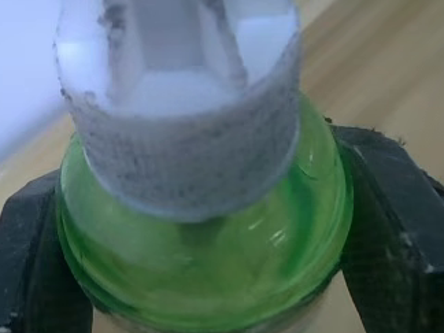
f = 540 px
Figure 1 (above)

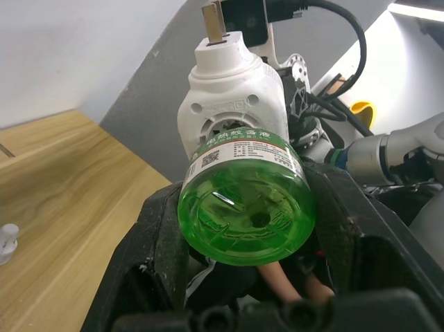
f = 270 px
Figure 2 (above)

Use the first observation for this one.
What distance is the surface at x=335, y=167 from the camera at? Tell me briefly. 0.076 m, roughly.
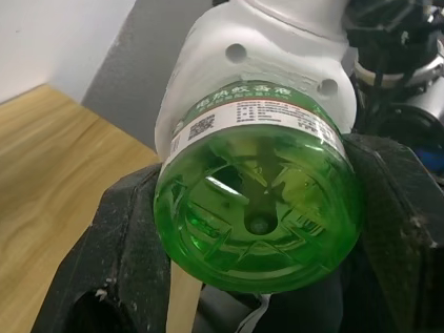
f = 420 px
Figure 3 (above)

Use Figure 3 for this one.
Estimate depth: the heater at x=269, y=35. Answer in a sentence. Its depth is about 0.114 m.
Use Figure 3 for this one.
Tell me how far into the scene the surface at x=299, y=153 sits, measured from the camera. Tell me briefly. Depth: 0.080 m.
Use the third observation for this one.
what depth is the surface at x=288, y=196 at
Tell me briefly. Close to 0.085 m.
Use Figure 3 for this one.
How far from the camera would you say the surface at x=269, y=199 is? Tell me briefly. Roughly 0.086 m from the viewpoint.
